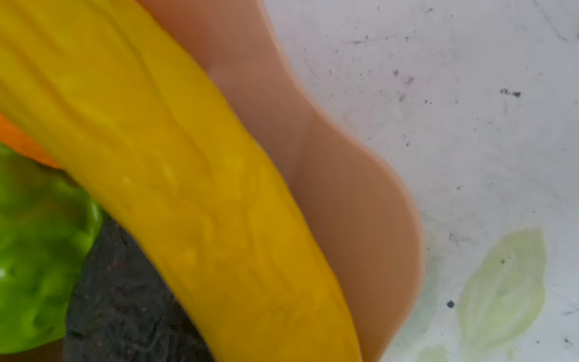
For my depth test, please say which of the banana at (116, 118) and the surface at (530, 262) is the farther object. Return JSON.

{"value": "surface at (530, 262)"}

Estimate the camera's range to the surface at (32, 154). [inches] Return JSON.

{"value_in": 3.9}

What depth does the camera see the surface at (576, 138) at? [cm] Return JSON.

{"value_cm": 15.9}

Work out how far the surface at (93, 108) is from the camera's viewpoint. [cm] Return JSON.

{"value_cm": 6.2}

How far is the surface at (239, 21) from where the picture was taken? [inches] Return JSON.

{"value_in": 4.4}

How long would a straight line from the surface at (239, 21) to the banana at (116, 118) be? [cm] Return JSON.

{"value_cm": 6.0}

